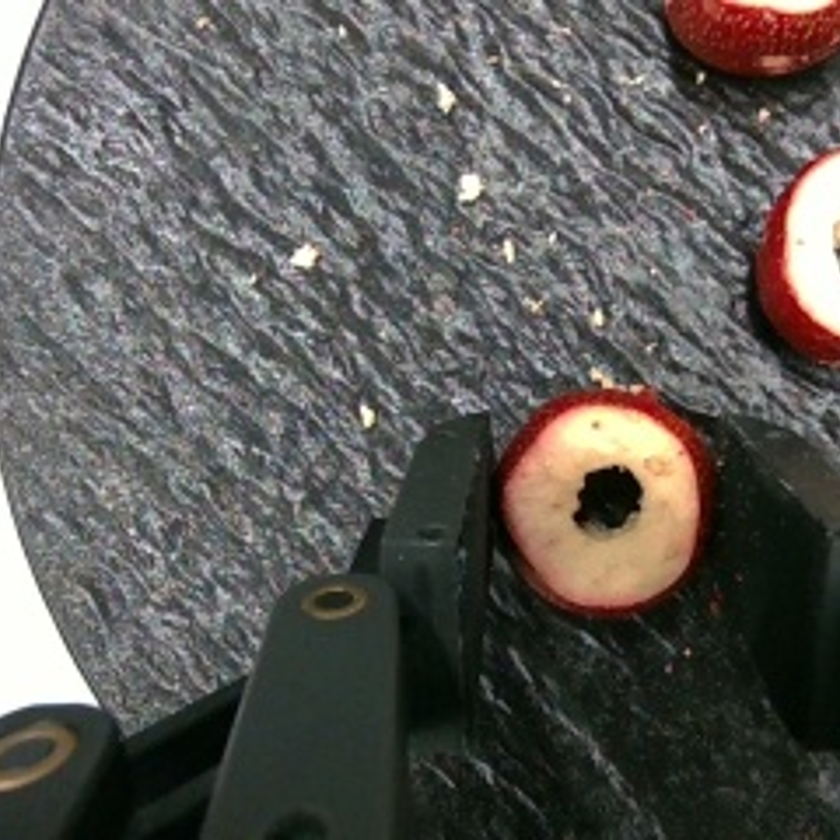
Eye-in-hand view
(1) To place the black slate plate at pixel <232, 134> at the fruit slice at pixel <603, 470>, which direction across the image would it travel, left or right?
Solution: right
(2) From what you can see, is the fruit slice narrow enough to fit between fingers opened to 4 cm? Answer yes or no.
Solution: Yes
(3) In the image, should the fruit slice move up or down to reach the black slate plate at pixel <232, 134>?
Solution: up
